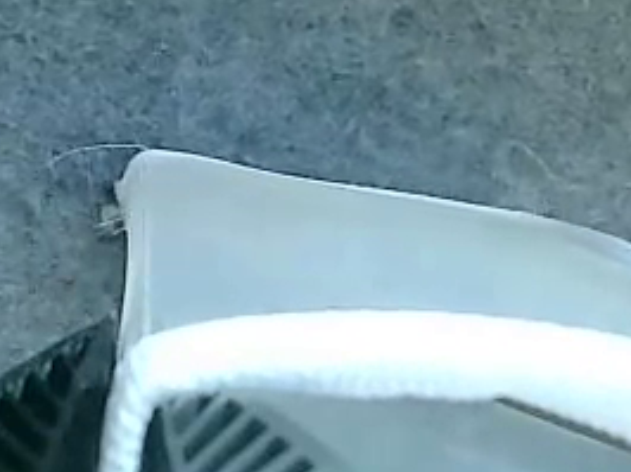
the surface at (x=93, y=449) range from camera	123 mm
farther from camera (the surface at (x=84, y=394) vs the surface at (x=442, y=164))	the surface at (x=442, y=164)
depth reading for the surface at (x=314, y=41)	320 mm
the surface at (x=100, y=22) camera range	302 mm
the surface at (x=257, y=143) distance from viewpoint	310 mm
the surface at (x=321, y=169) depth from viewpoint	314 mm
3D distance between the surface at (x=93, y=449) and the surface at (x=257, y=143)	194 mm
